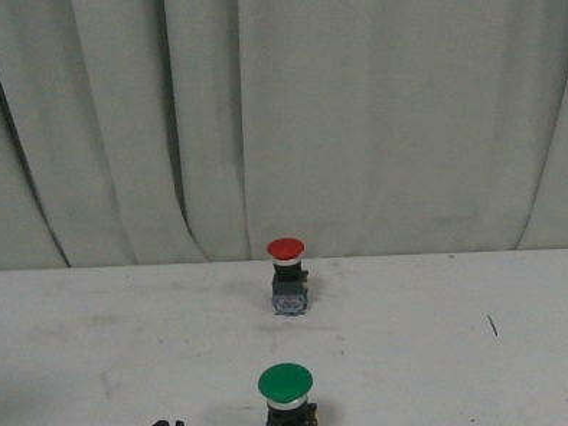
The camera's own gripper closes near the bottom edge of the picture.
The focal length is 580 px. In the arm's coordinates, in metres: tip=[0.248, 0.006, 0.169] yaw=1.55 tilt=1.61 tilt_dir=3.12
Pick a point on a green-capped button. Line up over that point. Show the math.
Green-capped button: pixel (286, 382)
Going straight down, the gripper lands: below the image
Error right in the image ≈ -0.052 m
Error up in the image ≈ 0.245 m
Image right, in the arm's axes = (cos(yaw), sin(yaw)) = (cos(1.55), sin(1.55)) = (0.021, 1.000)
Image up, in the arm's axes = (-sin(yaw), cos(yaw)) = (-1.000, 0.021)
Move = error right × image right + error up × image up = -0.052 × (0.021, 1.000) + 0.245 × (-1.000, 0.021) = (-0.246, -0.047) m
Target = tip + move = (0.248, 0.006) + (-0.246, -0.047) = (0.002, -0.041) m
Length of the move = √((-0.246)² + (-0.047)²) = 0.250 m
Lined up already (within 0.02 m)? 0.250 ≥ 0.02, so no
